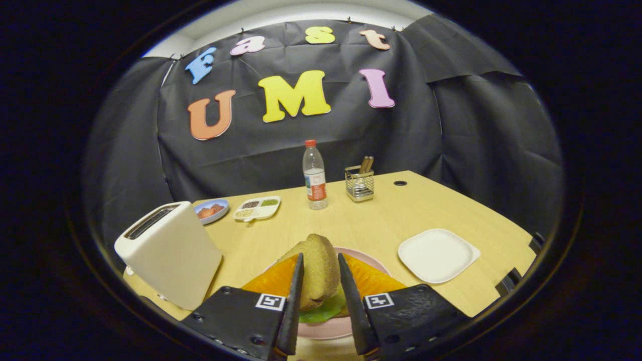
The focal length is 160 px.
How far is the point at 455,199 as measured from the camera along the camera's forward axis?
392 millimetres

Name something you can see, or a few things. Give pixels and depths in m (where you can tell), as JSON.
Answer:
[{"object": "small blue dish", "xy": [211, 210], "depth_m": 0.492}, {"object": "table", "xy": [381, 215], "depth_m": 0.403}, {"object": "divided white dish", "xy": [257, 208], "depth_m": 0.523}, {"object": "clear bottle", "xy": [315, 175]}, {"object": "white square tray", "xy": [437, 254], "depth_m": 0.208}, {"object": "wire holder", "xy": [359, 183]}]

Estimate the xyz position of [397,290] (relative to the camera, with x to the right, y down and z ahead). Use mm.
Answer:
(40, 69, 63)

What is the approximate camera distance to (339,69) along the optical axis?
2.257 ft

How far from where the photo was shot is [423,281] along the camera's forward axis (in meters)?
0.165

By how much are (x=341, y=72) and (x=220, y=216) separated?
0.997 m

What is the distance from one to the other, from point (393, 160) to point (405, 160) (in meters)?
0.085

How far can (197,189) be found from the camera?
2.377 feet

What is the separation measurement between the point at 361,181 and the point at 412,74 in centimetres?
93.1

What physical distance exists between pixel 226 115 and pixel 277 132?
0.321 meters

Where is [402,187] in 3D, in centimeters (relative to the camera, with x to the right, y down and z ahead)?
(30.0, 2.1, 58.1)

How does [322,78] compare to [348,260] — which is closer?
[348,260]

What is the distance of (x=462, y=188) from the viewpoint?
739mm

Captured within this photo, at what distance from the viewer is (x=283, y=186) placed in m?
0.845

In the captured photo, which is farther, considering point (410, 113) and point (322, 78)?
point (410, 113)

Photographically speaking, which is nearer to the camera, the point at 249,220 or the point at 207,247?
the point at 207,247

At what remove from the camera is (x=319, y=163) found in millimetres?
465

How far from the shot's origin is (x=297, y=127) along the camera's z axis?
0.770 meters
